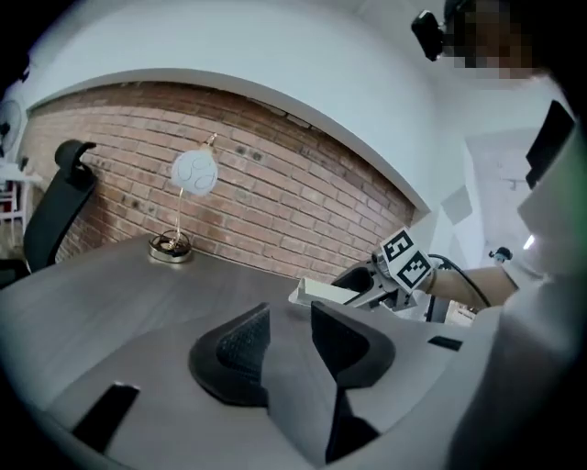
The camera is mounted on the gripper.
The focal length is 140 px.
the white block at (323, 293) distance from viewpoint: 23.7 cm
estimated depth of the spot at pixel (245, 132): 47.0 cm
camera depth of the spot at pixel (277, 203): 55.6 cm
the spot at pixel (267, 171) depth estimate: 52.3 cm
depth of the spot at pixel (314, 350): 24.5 cm
